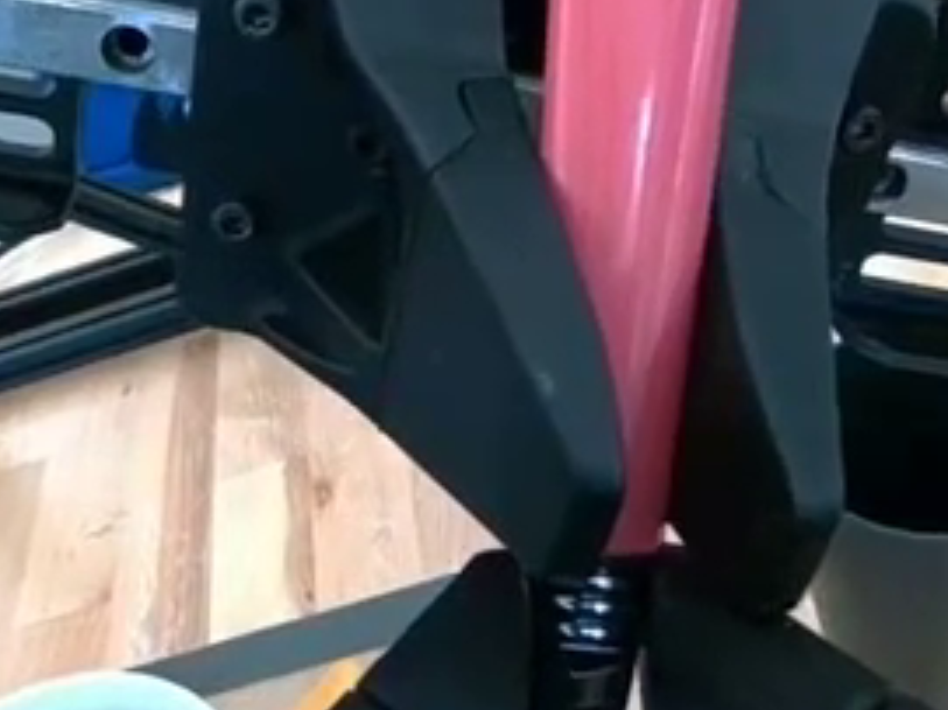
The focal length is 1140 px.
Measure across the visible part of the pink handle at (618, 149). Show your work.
Real size ≈ 1.4 cm
Edges: (544, 142), (711, 159)
Size in the image = sqrt((711 - 544)^2 + (159 - 142)^2) = 168 px
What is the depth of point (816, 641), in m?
0.082
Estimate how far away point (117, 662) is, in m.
0.472
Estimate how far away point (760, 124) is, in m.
0.115
